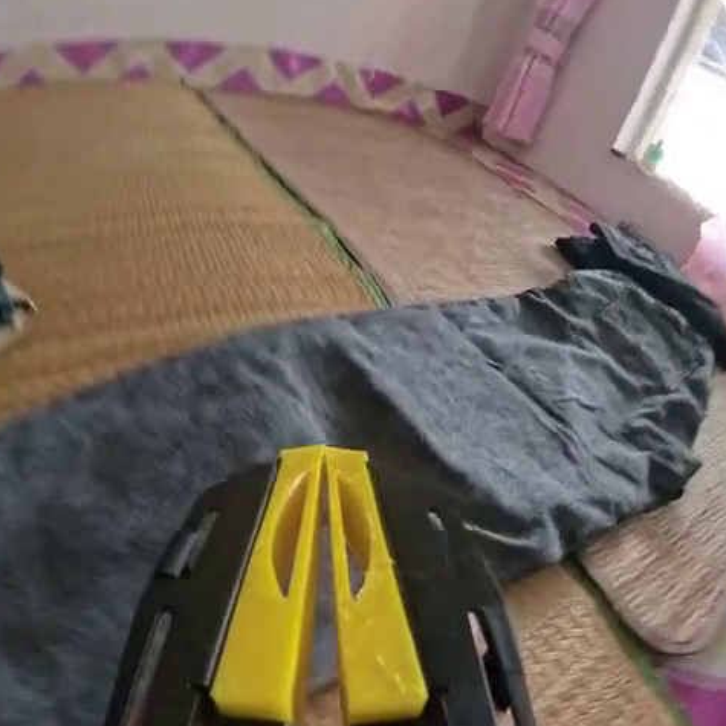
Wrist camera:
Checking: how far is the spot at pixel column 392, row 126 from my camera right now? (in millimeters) 1890 mm.
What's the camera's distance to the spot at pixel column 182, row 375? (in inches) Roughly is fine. 14 in.
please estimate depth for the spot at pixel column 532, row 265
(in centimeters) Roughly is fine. 94 cm.
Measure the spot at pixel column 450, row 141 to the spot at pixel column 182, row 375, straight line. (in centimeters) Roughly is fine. 214 cm.
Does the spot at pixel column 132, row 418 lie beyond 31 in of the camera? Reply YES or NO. NO.
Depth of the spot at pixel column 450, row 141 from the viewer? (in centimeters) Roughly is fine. 207 cm.
